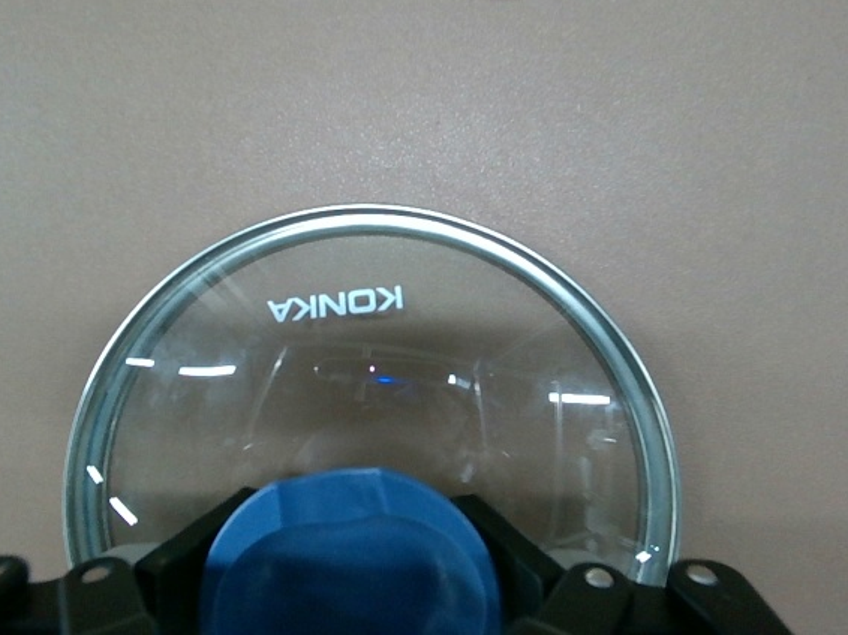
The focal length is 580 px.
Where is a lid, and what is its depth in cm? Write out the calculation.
Position in the image: (352, 336)
Edges: (89, 379), (658, 399)
Size in pixels = √((658 - 89)² + (399 - 379)²) = 569 px
Physical size ≈ 15.9 cm
Distance = focal length · physical size / size in pixels = 580 · 15.9 / 569 = 16.2 cm
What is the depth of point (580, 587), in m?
0.106
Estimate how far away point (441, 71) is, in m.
0.164
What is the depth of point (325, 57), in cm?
16.5
